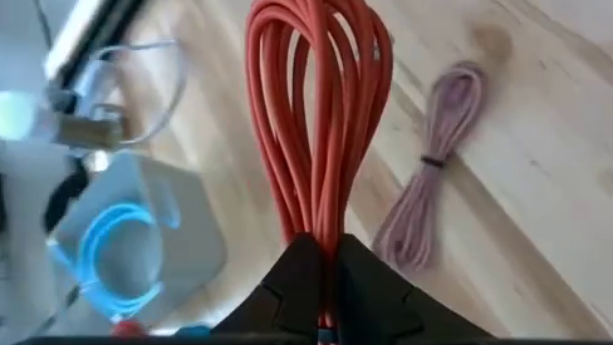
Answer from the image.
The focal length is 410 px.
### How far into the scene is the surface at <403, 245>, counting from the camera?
Roughly 292 mm.

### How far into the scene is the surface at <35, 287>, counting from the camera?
Roughly 2507 mm.

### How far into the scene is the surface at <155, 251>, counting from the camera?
Roughly 460 mm.

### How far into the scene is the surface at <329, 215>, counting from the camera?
Roughly 100 mm.

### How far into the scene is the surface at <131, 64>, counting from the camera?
Roughly 563 mm.

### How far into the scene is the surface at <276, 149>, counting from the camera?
Roughly 112 mm.

